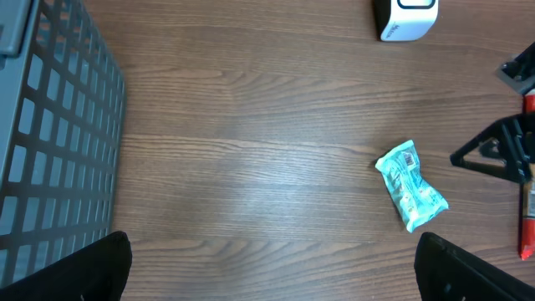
- L/R offset to the teal packet from the tips, in centimeters? Roughly is fine. Return JSON. Use signs: + is right.
- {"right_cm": 25}
- L/R offset to the grey basket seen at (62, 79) from the tips, in centimeters? Roughly is fine. Return JSON. Count right as positive.
- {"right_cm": -19}
- Where does the grey basket lie vertically with respect to the gripper's line of approach, according to the wrist camera, in centimeters? Roughly is fine. Return JSON. Count down as positive.
- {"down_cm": -2}
- how far forward along the gripper's pointing direction is the grey basket relative to the finger tips
Report lengths in centimeters. Roughly is fine. Return JSON.
- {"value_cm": 18}
